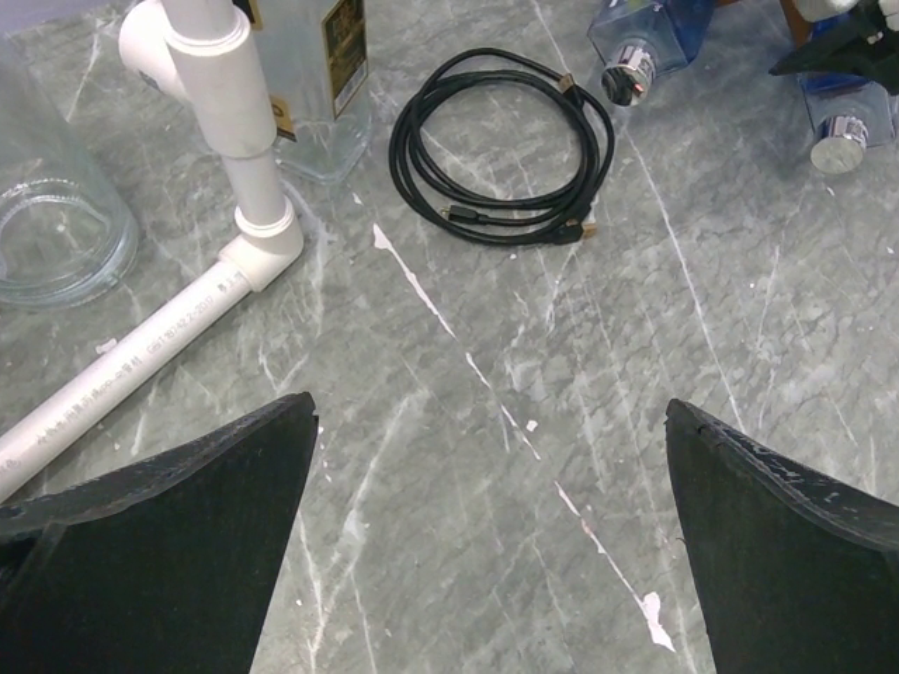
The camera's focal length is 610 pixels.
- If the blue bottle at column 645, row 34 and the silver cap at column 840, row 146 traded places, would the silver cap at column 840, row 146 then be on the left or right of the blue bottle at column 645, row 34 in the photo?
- Left
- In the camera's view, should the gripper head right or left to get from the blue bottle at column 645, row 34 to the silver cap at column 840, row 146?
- Right
